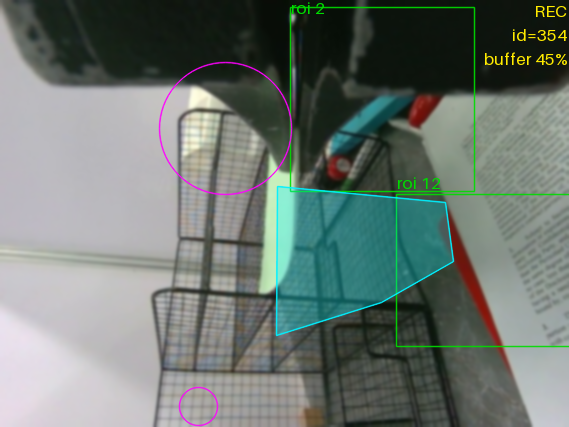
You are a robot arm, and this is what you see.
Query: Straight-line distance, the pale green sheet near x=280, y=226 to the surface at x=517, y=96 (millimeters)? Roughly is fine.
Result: 194
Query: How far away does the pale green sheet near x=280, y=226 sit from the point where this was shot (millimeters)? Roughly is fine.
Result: 158
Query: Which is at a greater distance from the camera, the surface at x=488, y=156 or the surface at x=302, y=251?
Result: surface at x=302, y=251
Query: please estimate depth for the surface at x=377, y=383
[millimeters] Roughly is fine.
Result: 442
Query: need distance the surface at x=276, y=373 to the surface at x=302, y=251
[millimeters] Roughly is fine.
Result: 247
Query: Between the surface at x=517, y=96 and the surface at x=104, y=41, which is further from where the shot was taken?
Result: surface at x=517, y=96
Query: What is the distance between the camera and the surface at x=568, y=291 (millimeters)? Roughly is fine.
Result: 179
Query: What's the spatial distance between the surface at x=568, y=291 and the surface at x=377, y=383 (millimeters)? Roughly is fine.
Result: 309
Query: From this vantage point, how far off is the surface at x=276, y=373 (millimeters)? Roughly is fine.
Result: 760
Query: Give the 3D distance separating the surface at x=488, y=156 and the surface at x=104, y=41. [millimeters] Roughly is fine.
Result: 270
